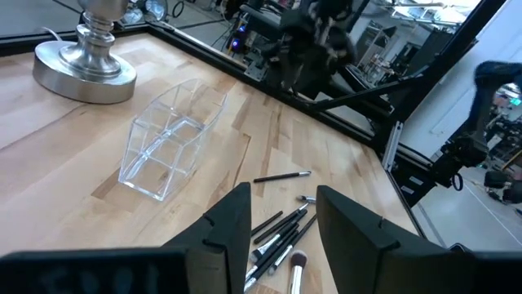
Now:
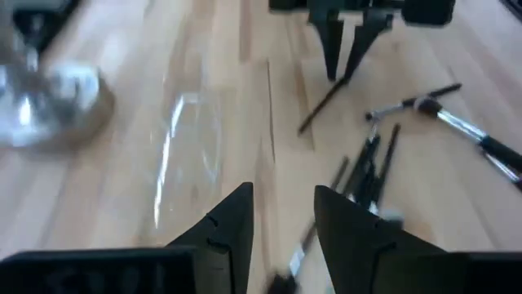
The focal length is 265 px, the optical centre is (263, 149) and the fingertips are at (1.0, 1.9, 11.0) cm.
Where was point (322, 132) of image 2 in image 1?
[270, 191]
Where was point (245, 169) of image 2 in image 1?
[210, 181]
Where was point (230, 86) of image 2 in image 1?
[220, 134]
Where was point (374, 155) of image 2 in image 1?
[300, 219]
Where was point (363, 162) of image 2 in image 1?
[292, 219]
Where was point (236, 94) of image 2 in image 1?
[222, 140]
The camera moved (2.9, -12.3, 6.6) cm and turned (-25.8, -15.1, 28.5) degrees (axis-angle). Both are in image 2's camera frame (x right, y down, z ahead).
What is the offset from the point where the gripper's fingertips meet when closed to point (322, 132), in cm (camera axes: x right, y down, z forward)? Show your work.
Same point in image 1: (270, 191)
Lens distortion: small
Without the rotation = (270, 191) rotated by (25.8, 15.1, -28.5) degrees = (332, 44)
Shift in y = 44 - 132 = -88 px
Pixels from centre = 44 - 149 = -105 px
Depth = (focal length * move down - pixels from centre * move ahead) / shift = (265 * (-12.3) - (-105) * 6.6) / (-88) = (-3259.5 - (-693)) / (-88) = -2566.5 / (-88) = 29.2 cm
Right of the camera = (x - centre x) * depth / focal length = (322 - 263) * 29.2 / 265 = 6.5 cm
Down from the camera = (y - centre y) * depth / focal length = (132 - 149) * 29.2 / 265 = -1.9 cm
Offset = (right, down, depth) - fingertips = (6.5, -1.9, 29.2) - (1.0, 1.9, 11.0) = (5.5, -3.8, 18.2) cm
Between the fingers? no
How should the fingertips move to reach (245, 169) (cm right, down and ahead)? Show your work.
Same point in image 1: (210, 181)
Lens distortion: small
Without the rotation = (210, 181) rotated by (25.8, 15.1, -28.5) degrees = (270, 68)
Shift in y = 68 - 169 = -101 px
Pixels from centre = 68 - 149 = -81 px
Depth = (focal length * move down - pixels from centre * move ahead) / shift = (265 * (-12.3) - (-81) * 6.6) / (-101) = (-3259.5 - (-534.6)) / (-101) = -2724.9 / (-101) = 27.0 cm
Right of the camera = (x - centre x) * depth / focal length = (245 - 263) * 27.0 / 265 = -1.8 cm
Down from the camera = (y - centre y) * depth / focal length = (169 - 149) * 27.0 / 265 = 2.0 cm
Offset = (right, down, depth) - fingertips = (-1.8, 2.0, 27.0) - (1.0, 1.9, 11.0) = (-2.8, 0.1, 16.0) cm
Between the fingers? no
